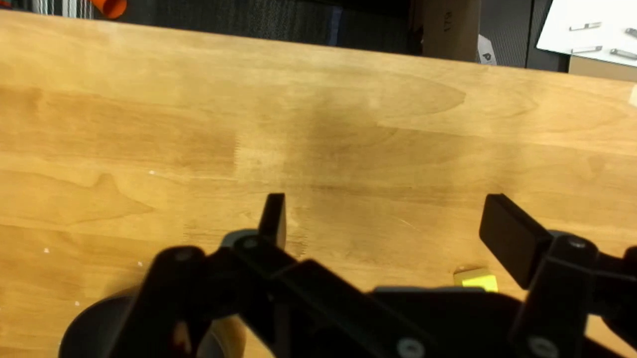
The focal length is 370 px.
Input: Estimate depth: the spot at (440,227). Answer in centimeters.
Output: About 38.9 cm.
Input: Could you tell me how far apart the bowl located at (94,323) and the spot at (86,69) really are in centimeters?
Output: About 25.8 cm.
Input: What's the range from the camera to the spot at (404,160) in centimeters?
Output: About 38.2 cm.
Input: How much is the distance from the spot at (404,160) to the spot at (207,232) in centimeters?
Output: About 22.5 cm.
Input: Distance, the spot at (440,227) to the spot at (111,322) in centimeters?
Output: About 35.7 cm.
Input: Judge whether the spot at (111,322) lies more than 20 cm away from the camera.
Output: Yes.
